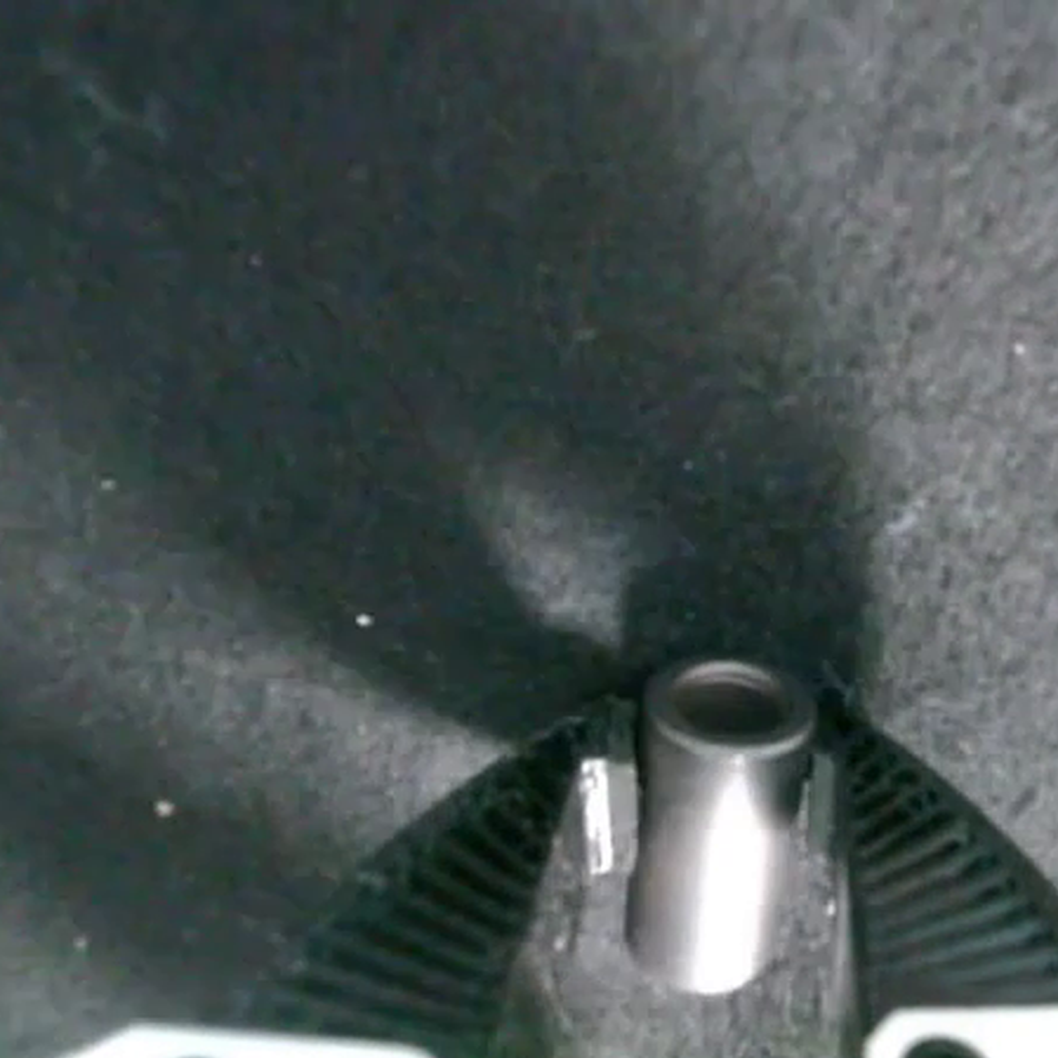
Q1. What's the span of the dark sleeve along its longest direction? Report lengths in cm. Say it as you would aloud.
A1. four centimetres

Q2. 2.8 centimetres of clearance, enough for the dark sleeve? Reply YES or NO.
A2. YES

